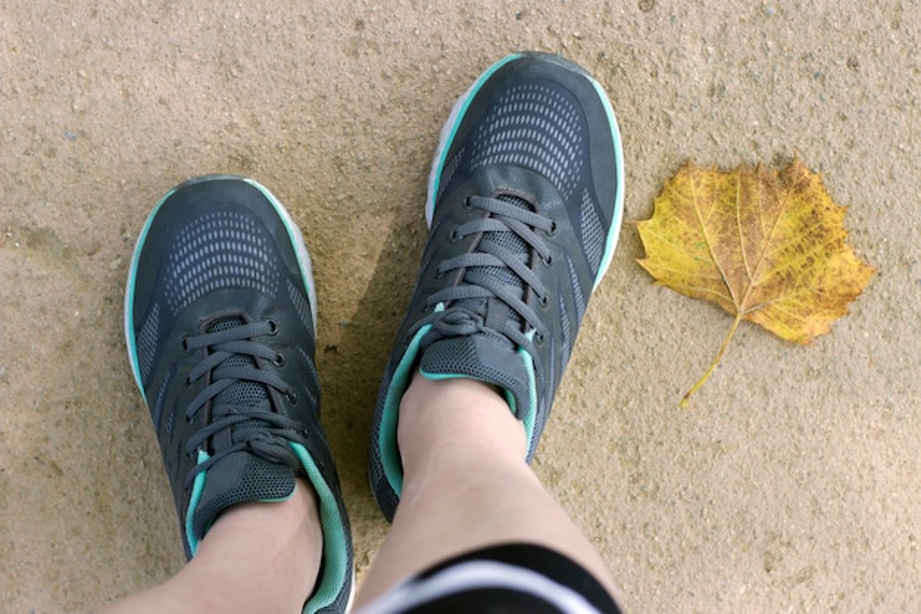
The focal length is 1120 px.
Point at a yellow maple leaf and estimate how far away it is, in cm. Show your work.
Position in the image: (754, 248)
Opposite edges: (653, 212), (862, 289)
Apparent span = sqrt((862 - 653)^2 + (289 - 212)^2) = 223 px
Real span: about 12.1 cm
Depth = focal length * real span / apparent span = 1120 * 12.1 / 223 = 60.8 cm
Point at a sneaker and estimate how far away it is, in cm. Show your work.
Position in the image: (506, 243)
Opposite edges: (392, 517), (568, 62)
Apparent span = sqrt((568 - 392)^2 + (517 - 62)^2) = 488 px
Real span: about 25.9 cm
Depth = focal length * real span / apparent span = 1120 * 25.9 / 488 = 59.4 cm
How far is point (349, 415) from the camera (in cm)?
62.5
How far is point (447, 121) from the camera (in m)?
0.619
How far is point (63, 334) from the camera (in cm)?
61.4
